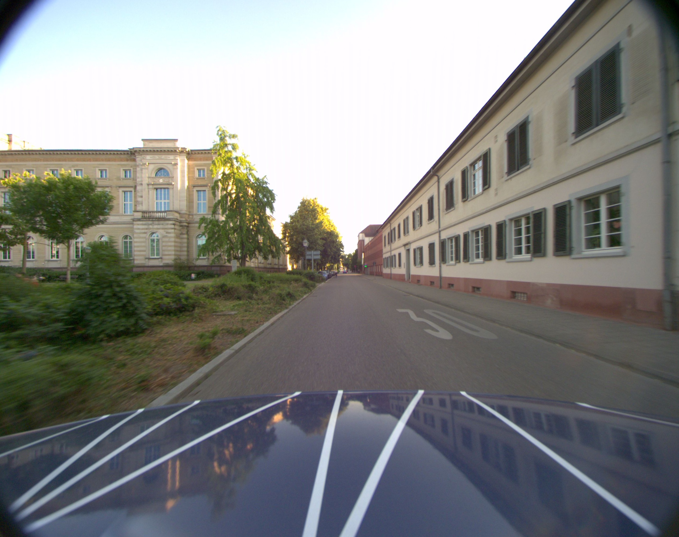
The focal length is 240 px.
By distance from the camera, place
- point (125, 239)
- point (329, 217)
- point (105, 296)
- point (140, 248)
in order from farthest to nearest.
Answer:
point (329, 217) > point (125, 239) > point (140, 248) > point (105, 296)

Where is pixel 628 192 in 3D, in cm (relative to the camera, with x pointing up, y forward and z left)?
(186, 561, -676)

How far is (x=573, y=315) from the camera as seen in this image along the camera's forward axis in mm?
6939

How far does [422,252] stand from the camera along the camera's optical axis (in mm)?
19887

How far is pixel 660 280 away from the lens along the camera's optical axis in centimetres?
505

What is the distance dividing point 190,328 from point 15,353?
9.27 feet

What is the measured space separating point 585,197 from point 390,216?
2486 cm

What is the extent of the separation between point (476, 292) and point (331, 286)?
13.4m

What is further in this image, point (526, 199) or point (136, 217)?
point (136, 217)

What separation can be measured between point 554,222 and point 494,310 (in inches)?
133

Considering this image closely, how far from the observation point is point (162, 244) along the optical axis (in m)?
31.4

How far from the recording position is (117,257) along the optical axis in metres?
31.7

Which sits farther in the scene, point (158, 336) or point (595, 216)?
point (595, 216)

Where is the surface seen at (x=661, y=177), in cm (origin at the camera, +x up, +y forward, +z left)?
(198, 503, -676)

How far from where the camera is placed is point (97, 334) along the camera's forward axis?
4224 mm

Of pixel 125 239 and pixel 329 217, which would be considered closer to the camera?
pixel 125 239

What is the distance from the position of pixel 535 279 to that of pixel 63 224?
978 inches

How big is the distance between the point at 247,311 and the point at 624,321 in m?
10.2

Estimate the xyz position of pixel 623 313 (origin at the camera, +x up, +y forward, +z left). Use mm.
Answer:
(-1009, 5703, -6772)

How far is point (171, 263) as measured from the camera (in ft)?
103

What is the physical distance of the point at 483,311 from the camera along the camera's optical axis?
8.48 meters

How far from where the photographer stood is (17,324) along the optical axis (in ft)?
12.1

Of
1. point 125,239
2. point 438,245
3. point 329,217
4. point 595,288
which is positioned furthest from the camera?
point 329,217
